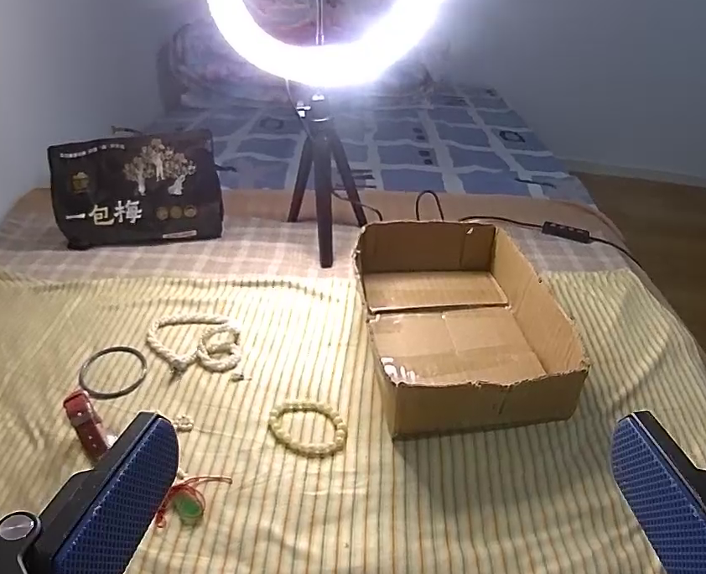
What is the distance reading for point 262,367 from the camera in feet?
1.540

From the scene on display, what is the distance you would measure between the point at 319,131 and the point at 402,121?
688 millimetres

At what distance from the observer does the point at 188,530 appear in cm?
32.6

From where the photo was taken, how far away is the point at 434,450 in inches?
15.39

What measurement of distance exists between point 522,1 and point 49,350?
178.2 cm

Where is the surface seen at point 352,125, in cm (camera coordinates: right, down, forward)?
(-0.4, -38.3, 118.9)

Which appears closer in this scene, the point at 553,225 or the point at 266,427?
the point at 266,427

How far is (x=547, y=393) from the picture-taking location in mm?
378

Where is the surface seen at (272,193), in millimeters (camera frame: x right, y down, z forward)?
(-128, -145, 795)

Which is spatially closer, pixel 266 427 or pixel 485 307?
pixel 266 427

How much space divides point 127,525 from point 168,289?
1.688 feet

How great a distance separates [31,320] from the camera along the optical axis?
0.504 metres

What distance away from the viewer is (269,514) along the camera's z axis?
0.341m

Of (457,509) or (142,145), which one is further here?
(142,145)

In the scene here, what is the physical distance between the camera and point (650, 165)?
185.0cm

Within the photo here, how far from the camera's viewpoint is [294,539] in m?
0.325
